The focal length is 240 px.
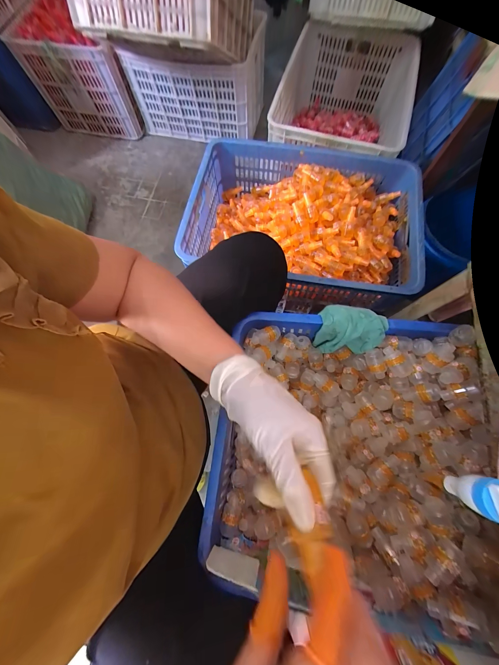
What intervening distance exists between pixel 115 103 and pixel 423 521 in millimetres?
1569

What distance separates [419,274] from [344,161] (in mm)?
435

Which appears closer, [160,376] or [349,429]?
[160,376]

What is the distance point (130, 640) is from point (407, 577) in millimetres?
358

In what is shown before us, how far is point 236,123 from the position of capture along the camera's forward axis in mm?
1029

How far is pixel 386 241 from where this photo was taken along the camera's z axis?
629 mm

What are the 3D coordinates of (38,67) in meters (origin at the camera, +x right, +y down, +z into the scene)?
(-0.801, -1.006, 0.917)

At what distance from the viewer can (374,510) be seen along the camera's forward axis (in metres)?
0.391

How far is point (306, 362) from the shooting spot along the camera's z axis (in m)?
0.546

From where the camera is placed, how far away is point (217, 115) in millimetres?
995

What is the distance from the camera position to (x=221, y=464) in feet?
1.292

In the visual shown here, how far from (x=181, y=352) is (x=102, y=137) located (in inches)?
54.41

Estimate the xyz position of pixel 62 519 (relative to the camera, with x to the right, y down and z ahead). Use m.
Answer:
(-0.128, 0.128, 0.165)

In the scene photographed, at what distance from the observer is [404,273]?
0.631 metres

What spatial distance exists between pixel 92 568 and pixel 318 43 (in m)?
1.532

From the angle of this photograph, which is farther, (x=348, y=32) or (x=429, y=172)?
(x=348, y=32)

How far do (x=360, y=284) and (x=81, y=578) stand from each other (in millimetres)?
617

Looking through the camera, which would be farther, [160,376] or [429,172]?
[429,172]

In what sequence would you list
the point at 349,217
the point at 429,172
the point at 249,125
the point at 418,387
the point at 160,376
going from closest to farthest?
the point at 160,376, the point at 418,387, the point at 349,217, the point at 429,172, the point at 249,125

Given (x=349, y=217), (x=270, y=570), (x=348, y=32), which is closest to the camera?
(x=270, y=570)

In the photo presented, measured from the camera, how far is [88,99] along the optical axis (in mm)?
980

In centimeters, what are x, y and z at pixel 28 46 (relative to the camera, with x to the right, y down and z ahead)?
(-79.1, -102.5, 86.5)

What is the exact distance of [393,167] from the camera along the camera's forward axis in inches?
26.79
